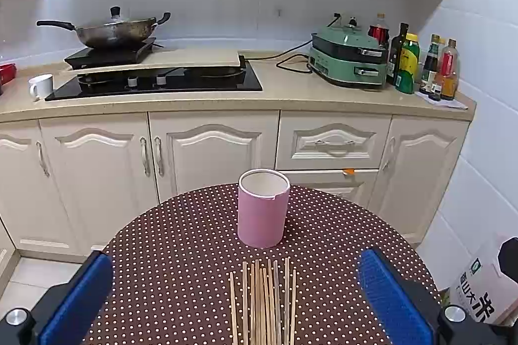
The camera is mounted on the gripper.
To make the pink paper cup as far from the camera as the white mug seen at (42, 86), which way would the pink paper cup need to move, away from the camera or toward the camera?
Answer:
Away from the camera.
Pushing it toward the image centre, which direction does the wok go: right or left?
Answer:
Right.
Trimming the picture strip by strip from its top, does the wok survive longer than the white mug?
Answer:
No.
Pulling the wok toward the side edge of the photo it's farthest from: right or left?
Answer:
Right.
Under the convention that brightness falls off with distance from the lens in a depth image, which object shows up more dimly, the white mug or the pink paper cup?
Answer:
The white mug.
After a horizontal flip of the picture, which one should I tell a viewer is the leftmost, the white mug or the pink paper cup?
Answer:
The pink paper cup.
